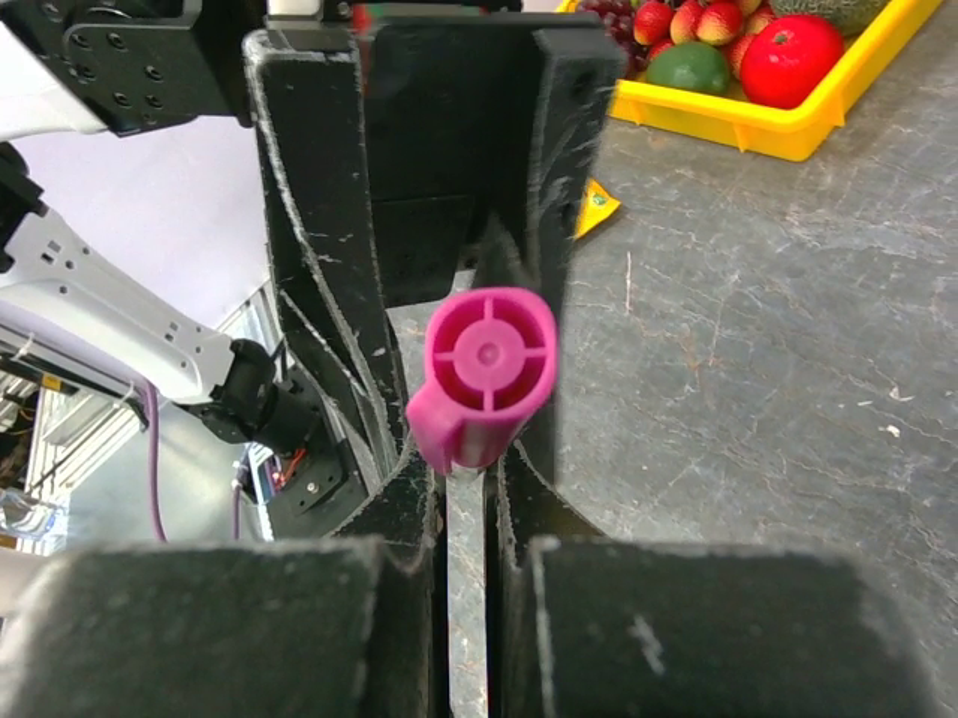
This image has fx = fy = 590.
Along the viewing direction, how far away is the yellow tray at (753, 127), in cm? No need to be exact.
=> The depth is 48 centimeters.
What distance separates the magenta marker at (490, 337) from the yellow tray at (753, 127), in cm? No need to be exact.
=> Roughly 50 centimeters in a straight line.
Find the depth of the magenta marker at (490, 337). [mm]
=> Maybe 76 millimeters.
